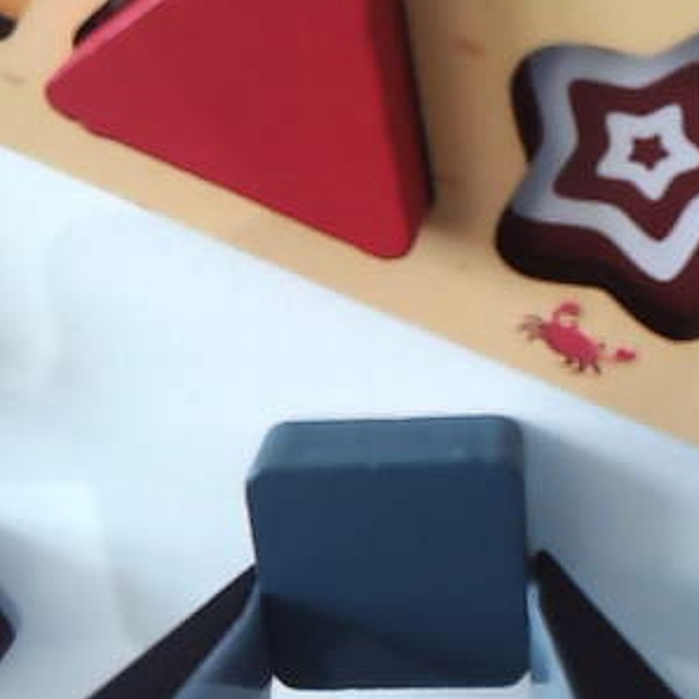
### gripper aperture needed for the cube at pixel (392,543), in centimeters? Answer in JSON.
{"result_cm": 3.1}

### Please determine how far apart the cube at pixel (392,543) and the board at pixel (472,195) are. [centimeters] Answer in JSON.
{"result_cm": 4.0}

